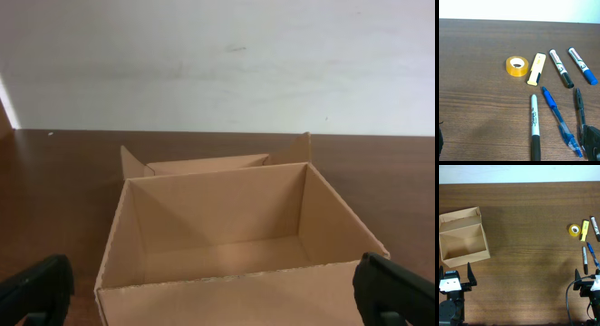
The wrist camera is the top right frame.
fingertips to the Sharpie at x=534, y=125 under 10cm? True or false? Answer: false
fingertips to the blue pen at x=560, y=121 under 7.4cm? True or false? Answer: false
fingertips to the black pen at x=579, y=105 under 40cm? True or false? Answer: true
